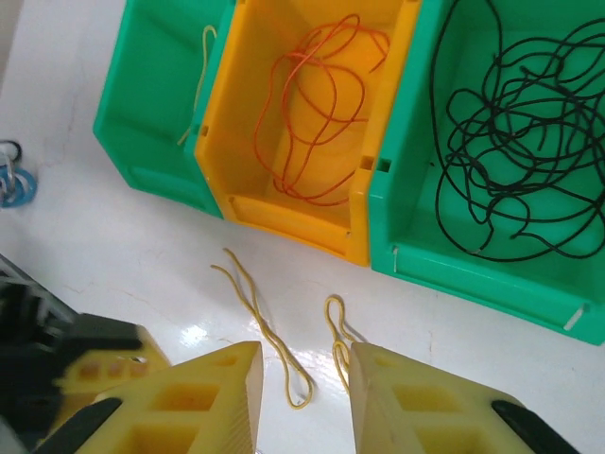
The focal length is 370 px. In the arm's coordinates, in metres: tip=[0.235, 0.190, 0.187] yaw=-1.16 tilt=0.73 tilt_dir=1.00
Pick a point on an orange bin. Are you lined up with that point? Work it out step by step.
Orange bin: at (267, 27)
Spot straight below the gripper: (420, 306)
Gap right in the picture ≈ -0.086 m
Gap up in the picture ≈ 0.190 m
Picture right, in the arm's axes = (cos(yaw), sin(yaw)) = (cos(-1.16), sin(-1.16)) = (0.399, -0.917)
Picture up, in the arm's axes = (-sin(yaw), cos(yaw)) = (0.917, 0.399)
Move = gap right × picture right + gap up × picture up = -0.086 × (0.399, -0.917) + 0.190 × (0.917, 0.399) = (0.140, 0.155) m
Target = tip + move = (0.235, 0.190) + (0.140, 0.155) = (0.375, 0.345) m
Distance to move = √(0.140² + 0.155²) = 0.209 m
Lined up (within 0.02 m)? 0.209 ≥ 0.02, so no
